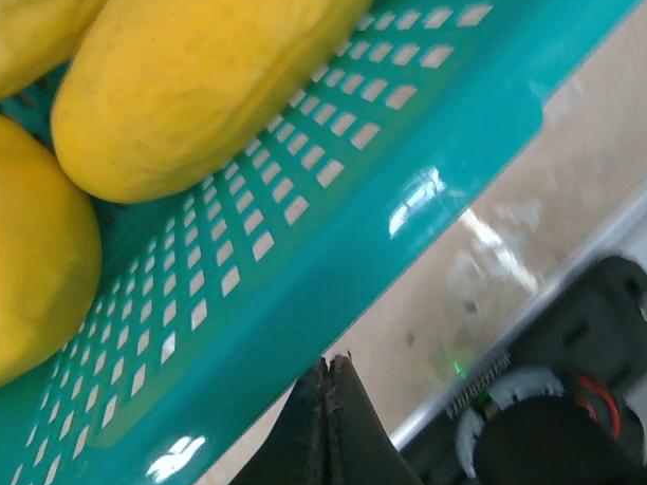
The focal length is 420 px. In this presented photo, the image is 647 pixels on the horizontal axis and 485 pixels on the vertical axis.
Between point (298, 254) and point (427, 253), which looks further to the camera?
point (427, 253)

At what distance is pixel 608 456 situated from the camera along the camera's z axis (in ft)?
0.532

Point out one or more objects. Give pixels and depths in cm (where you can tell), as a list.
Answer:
- teal mesh basket (337, 252)
- fake fruits (200, 82): 9.9 cm

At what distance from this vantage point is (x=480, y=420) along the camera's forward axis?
7.85 inches

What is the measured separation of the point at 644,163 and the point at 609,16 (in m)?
0.161

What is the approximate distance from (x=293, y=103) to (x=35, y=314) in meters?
0.095

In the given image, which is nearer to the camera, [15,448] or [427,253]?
[15,448]

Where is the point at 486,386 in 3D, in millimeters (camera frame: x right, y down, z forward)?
(82, 72, 208)

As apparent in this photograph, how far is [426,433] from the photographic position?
21.4 cm

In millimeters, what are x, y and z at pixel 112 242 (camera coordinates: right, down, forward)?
(-80, 0, 157)

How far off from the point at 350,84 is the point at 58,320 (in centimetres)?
11.1

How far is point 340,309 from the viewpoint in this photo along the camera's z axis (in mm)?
76

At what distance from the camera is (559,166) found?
0.184m

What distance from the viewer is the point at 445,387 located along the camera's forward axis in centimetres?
21.0

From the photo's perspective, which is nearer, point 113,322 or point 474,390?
point 113,322

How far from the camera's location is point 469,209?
0.605 ft

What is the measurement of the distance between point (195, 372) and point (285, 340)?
1.8cm

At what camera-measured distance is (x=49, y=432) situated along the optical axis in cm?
11.8
